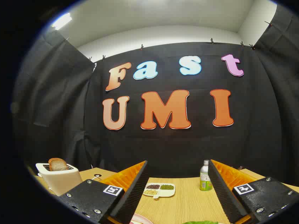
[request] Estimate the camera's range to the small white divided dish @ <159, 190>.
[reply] 42.2 cm from the camera.
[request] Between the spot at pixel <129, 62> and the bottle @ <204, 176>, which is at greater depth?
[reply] The spot at pixel <129, 62>, it's more distant.
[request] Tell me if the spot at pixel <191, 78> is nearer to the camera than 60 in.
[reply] yep
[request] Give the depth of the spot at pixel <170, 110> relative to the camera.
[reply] 83.1 cm or so.
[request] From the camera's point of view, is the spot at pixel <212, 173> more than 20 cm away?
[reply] nope
